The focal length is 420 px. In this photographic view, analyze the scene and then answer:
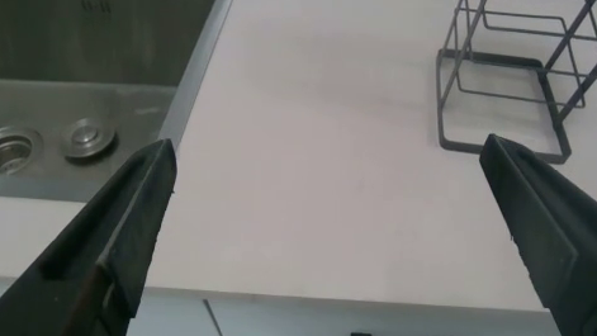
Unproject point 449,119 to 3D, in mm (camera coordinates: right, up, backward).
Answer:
(153, 49, -415)

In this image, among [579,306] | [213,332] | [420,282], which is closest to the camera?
[579,306]

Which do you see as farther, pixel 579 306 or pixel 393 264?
pixel 393 264

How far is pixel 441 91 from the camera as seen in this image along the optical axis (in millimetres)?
441

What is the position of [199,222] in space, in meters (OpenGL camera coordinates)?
(-0.078, -0.043, -0.328)

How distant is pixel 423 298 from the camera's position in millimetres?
292

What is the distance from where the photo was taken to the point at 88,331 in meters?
0.075

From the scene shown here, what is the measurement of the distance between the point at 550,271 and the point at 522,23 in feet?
1.865

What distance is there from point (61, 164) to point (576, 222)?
2.187ft

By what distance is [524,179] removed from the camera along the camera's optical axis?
105mm

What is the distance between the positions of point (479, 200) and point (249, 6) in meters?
0.392

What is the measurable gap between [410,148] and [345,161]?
6.5cm

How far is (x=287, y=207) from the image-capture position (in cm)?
34.0

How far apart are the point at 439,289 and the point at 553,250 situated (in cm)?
22.1

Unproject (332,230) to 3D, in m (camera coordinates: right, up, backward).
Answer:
(0.028, -0.049, -0.327)

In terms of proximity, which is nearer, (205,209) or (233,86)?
(205,209)

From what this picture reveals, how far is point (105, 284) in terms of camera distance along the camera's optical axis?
82 mm

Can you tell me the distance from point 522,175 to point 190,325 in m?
0.349

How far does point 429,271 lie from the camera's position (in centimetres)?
30.5

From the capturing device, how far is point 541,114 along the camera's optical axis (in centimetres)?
42.4

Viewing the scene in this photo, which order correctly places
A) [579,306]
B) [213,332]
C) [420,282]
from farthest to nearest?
1. [213,332]
2. [420,282]
3. [579,306]

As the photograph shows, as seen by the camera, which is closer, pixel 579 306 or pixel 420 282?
pixel 579 306

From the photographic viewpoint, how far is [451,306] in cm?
29.0
